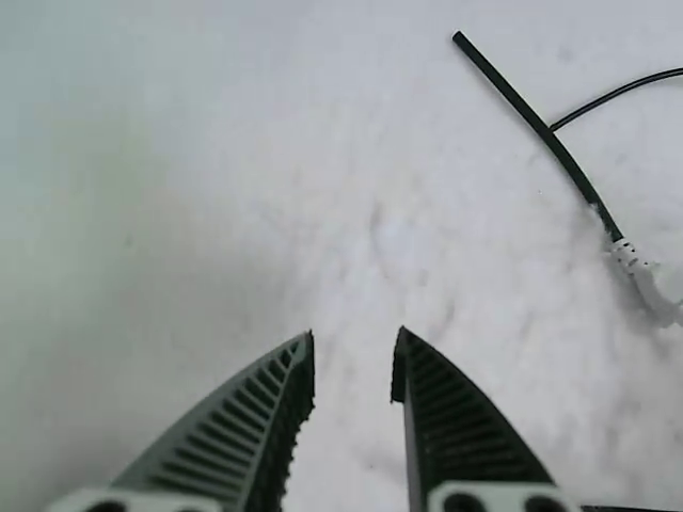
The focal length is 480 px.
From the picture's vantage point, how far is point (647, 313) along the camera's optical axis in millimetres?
180

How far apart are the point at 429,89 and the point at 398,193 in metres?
0.05

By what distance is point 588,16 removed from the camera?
20.5 centimetres

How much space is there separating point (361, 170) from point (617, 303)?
0.358 ft

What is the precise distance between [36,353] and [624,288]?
0.731 ft

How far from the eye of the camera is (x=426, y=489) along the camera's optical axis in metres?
0.08

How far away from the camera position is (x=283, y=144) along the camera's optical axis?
0.20m

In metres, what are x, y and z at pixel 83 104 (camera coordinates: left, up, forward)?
(0.106, 0.063, 0.209)

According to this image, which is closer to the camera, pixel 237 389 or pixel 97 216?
pixel 237 389

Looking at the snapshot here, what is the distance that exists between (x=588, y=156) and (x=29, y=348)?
0.755ft

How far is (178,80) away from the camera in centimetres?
21.0

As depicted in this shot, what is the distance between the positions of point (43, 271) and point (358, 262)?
12.4 centimetres

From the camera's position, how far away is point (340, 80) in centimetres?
20.9

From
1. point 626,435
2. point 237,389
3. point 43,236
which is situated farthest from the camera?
point 43,236

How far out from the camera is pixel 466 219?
7.54 inches

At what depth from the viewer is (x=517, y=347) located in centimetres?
17.9

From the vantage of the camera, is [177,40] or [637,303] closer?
[637,303]

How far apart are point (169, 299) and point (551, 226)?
5.93 inches

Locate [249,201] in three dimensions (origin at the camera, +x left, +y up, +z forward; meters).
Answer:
(0.033, 0.020, 0.197)

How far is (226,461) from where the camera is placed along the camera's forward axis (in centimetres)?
8.5

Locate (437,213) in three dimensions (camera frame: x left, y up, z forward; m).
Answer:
(-0.042, 0.015, 0.193)

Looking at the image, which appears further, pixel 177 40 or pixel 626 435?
pixel 177 40

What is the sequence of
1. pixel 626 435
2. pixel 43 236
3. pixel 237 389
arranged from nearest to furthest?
pixel 237 389 → pixel 626 435 → pixel 43 236
